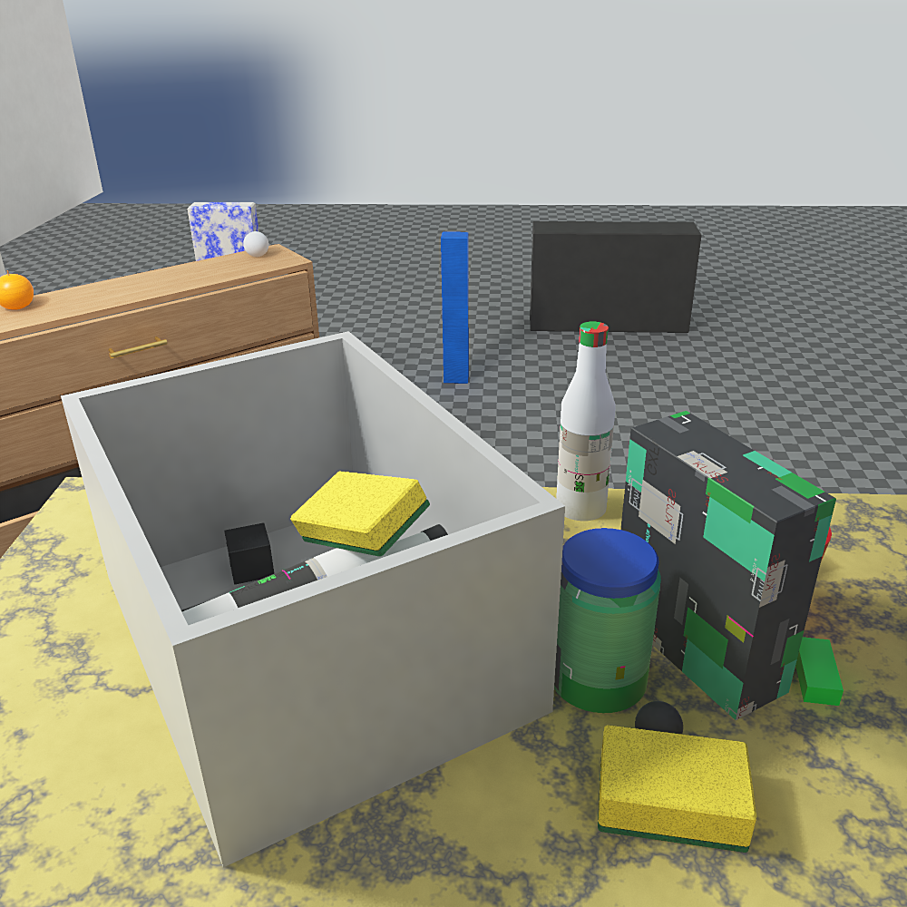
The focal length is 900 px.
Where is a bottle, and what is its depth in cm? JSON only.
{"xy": [587, 430], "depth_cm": 98.8}
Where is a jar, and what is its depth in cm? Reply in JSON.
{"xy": [606, 619], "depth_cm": 73.3}
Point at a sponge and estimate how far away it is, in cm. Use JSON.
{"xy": [361, 512], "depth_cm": 74.2}
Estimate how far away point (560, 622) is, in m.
0.769
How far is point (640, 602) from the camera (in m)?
0.730
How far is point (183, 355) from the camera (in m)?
1.917
